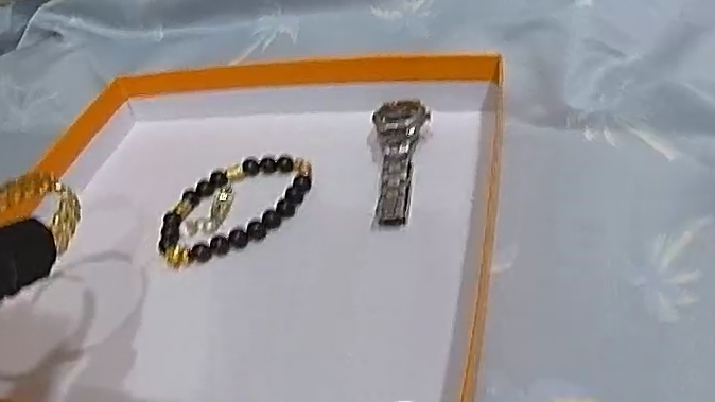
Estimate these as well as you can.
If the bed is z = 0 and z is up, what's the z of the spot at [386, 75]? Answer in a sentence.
It's 0.020 meters up.

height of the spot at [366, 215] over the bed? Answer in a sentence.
Its height is 0.000 meters.

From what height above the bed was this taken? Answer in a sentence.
The camera is at 0.168 meters.

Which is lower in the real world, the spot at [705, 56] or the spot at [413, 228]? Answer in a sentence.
It's the spot at [413, 228].

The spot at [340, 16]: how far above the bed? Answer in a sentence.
It's 0.027 meters up.

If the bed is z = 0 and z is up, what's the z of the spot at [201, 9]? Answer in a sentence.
Its height is 0.031 meters.

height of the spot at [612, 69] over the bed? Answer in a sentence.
Its height is 0.020 meters.

